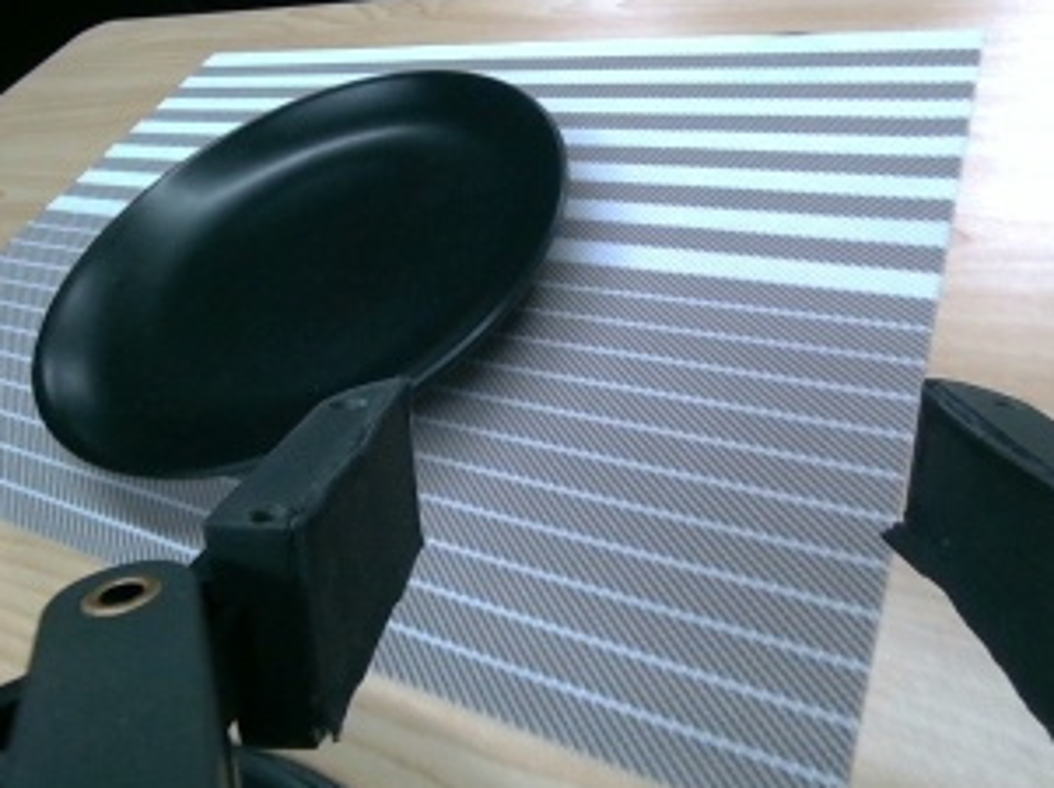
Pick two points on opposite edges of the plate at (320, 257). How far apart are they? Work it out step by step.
Real size ~ 20.4 cm
Edges: (36, 390), (561, 149)
Size in the image = sqrt((561 - 36)**2 + (390 - 149)**2) = 578 px
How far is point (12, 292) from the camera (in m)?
0.364
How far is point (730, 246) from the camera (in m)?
0.265
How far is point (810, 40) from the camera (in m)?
0.330
